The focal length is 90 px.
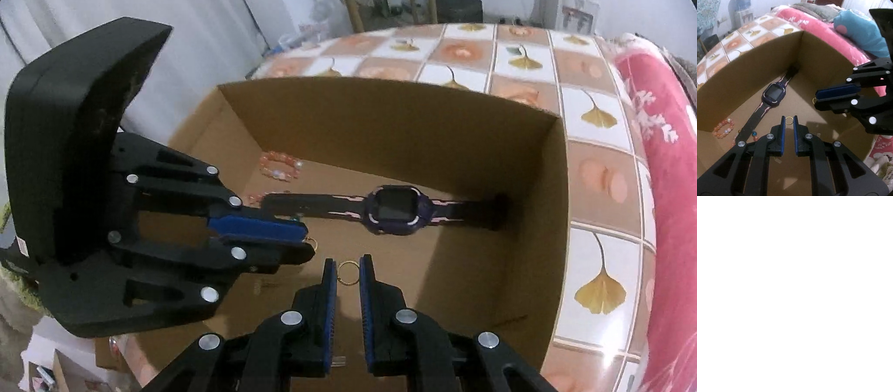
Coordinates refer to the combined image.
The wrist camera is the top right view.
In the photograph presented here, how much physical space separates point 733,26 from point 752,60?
1.750 m

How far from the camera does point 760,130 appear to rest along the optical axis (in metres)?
0.173

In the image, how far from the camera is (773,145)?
0.073m

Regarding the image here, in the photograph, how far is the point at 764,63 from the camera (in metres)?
0.151

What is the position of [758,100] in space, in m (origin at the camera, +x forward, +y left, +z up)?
(0.195, 0.081, -0.006)

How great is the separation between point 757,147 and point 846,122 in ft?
0.731

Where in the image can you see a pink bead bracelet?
(723,130)

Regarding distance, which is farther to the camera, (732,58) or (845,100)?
(732,58)

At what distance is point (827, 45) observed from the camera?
0.143m

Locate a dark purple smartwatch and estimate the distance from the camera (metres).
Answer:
(773, 94), 0.192 metres

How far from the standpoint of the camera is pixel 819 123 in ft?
0.657

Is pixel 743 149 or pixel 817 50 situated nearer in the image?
pixel 743 149

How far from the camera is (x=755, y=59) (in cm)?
12.9

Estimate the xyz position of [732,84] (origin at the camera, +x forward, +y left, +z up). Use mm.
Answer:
(125, 102, 21)

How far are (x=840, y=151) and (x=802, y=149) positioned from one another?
3.1 centimetres

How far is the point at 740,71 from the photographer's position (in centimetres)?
12.2

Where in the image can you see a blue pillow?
(860, 33)

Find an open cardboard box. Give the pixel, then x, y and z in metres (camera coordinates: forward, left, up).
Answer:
(740, 81), at (0.136, 0.092, 0.028)

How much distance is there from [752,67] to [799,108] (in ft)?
0.425

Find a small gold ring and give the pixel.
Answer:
(789, 122)

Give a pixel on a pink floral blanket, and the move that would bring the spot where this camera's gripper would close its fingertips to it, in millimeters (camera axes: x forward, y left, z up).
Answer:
(818, 30), offset (196, -122, 336)

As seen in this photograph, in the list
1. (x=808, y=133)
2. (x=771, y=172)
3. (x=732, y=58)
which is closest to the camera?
(x=808, y=133)

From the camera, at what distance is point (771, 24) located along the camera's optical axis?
306 millimetres
